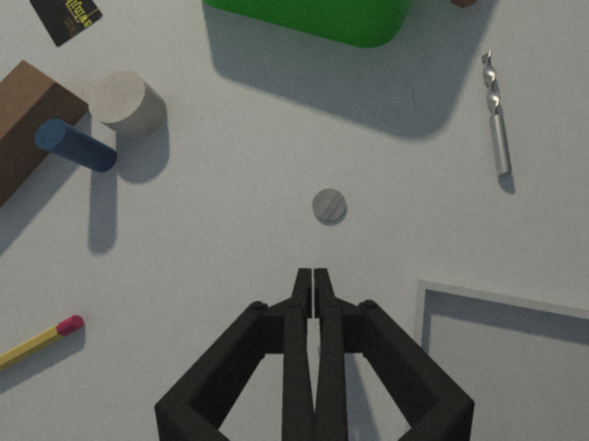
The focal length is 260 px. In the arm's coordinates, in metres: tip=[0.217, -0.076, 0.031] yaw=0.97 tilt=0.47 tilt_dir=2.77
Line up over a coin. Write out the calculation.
Coin: at (328, 205)
Where the gripper would land: (316, 281)
Error right in the image ≈ 0.009 m
Error up in the image ≈ 0.050 m
Image right, in the arm's axes = (cos(yaw), sin(yaw)) = (cos(0.97), sin(0.97)) = (0.565, 0.825)
Image up, in the arm's axes = (-sin(yaw), cos(yaw)) = (-0.825, 0.565)
Move = error right × image right + error up × image up = 0.009 × (0.565, 0.825) + 0.050 × (-0.825, 0.565) = (-0.036, 0.036) m
Target = tip + move = (0.217, -0.076) + (-0.036, 0.036) = (0.181, -0.040) m
Distance to move = √((-0.036)² + 0.036²) = 0.051 m
Lined up before the move (within 0.02 m)? 0.051 ≥ 0.02, so no
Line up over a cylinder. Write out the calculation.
Cylinder: at (74, 145)
Where the gripper would land: (316, 281)
Error right in the image ≈ -0.163 m
Error up in the image ≈ 0.093 m
Image right, in the arm's axes = (cos(yaw), sin(yaw)) = (cos(0.97), sin(0.97)) = (0.565, 0.825)
Image up, in the arm's axes = (-sin(yaw), cos(yaw)) = (-0.825, 0.565)
Move = error right × image right + error up × image up = -0.163 × (0.565, 0.825) + 0.093 × (-0.825, 0.565) = (-0.169, -0.082) m
Target = tip + move = (0.217, -0.076) + (-0.169, -0.082) = (0.048, -0.158) m
Distance to move = √((-0.169)² + (-0.082)²) = 0.188 m
Lined up before the move (within 0.02 m)? 0.188 ≥ 0.02, so no
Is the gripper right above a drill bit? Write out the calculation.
Drill bit: at (496, 120)
Where the gripper would land: (316, 281)
Error right in the image ≈ 0.123 m
Error up in the image ≈ 0.101 m
Image right, in the arm's axes = (cos(yaw), sin(yaw)) = (cos(0.97), sin(0.97)) = (0.565, 0.825)
Image up, in the arm's axes = (-sin(yaw), cos(yaw)) = (-0.825, 0.565)
Move = error right × image right + error up × image up = 0.123 × (0.565, 0.825) + 0.101 × (-0.825, 0.565) = (-0.014, 0.159) m
Target = tip + move = (0.217, -0.076) + (-0.014, 0.159) = (0.203, 0.083) m
Distance to move = √((-0.014)² + 0.159²) = 0.160 m
Lined up (within 0.02 m)? 0.160 ≥ 0.02, so no
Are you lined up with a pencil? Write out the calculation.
Pencil: at (41, 341)
Where the gripper would land: (316, 281)
Error right in the image ≈ -0.183 m
Error up in the image ≈ -0.036 m
Image right, in the arm's axes = (cos(yaw), sin(yaw)) = (cos(0.97), sin(0.97)) = (0.565, 0.825)
Image up, in the arm's axes = (-sin(yaw), cos(yaw)) = (-0.825, 0.565)
Move = error right × image right + error up × image up = -0.183 × (0.565, 0.825) + (-0.036) × (-0.825, 0.565) = (-0.074, -0.171) m
Target = tip + move = (0.217, -0.076) + (-0.074, -0.171) = (0.143, -0.247) m
Distance to move = √((-0.074)² + (-0.171)²) = 0.186 m
Lined up (within 0.02 m)? 0.186 ≥ 0.02, so no
